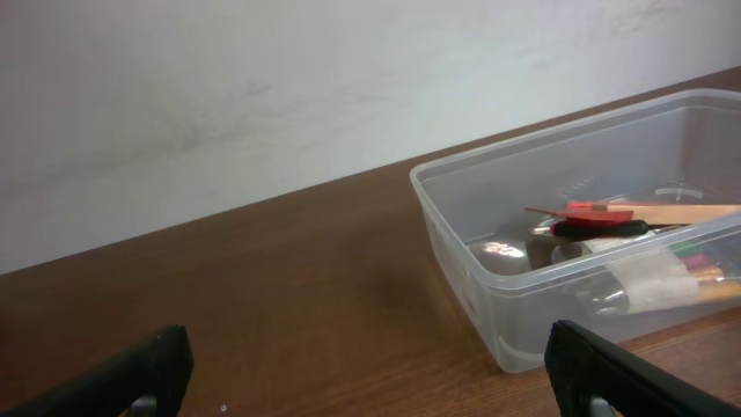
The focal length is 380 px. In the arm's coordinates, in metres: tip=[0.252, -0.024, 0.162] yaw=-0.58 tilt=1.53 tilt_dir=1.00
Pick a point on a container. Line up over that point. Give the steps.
Container: pixel (652, 151)
Where the gripper would land: below the picture
Gap right in the picture ≈ 0.278 m
Gap up in the picture ≈ 0.308 m
Picture right, in the arm's axes = (cos(yaw), sin(yaw)) = (cos(-0.58), sin(-0.58)) = (0.836, -0.548)
Picture up, in the arm's axes = (-sin(yaw), cos(yaw)) = (0.548, 0.836)
Move = gap right · picture right + gap up · picture up = 0.278 · (0.836, -0.548) + 0.308 · (0.548, 0.836) = (0.401, 0.105) m
Goal = tip + move = (0.252, -0.024) + (0.401, 0.105) = (0.653, 0.081) m
Length of the move = √(0.401² + 0.105²) = 0.415 m
Lined up before the move (within 0.02 m)? 0.415 ≥ 0.02, so no
